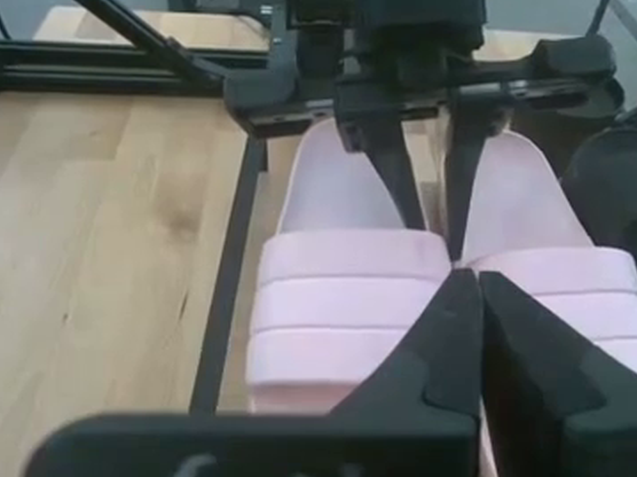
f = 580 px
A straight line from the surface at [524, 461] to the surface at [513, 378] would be 1.0 cm long.
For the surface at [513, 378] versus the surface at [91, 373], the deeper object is the surface at [91, 373].
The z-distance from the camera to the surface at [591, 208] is 30.8 cm.
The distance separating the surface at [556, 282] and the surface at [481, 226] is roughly 6.6 cm.
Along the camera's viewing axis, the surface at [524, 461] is 6.8 cm out.
